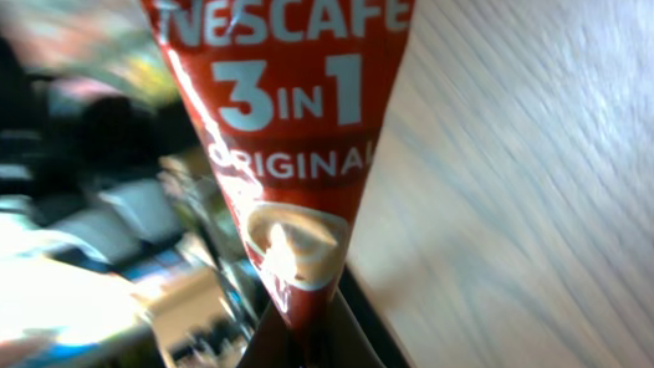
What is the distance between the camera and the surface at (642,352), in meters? 0.132 meters
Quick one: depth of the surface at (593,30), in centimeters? 10.1 centimeters
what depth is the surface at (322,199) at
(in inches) 2.5 inches
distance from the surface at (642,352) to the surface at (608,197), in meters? 0.053 meters
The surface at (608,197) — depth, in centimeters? 11.8 centimeters
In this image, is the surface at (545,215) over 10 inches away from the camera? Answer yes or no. No
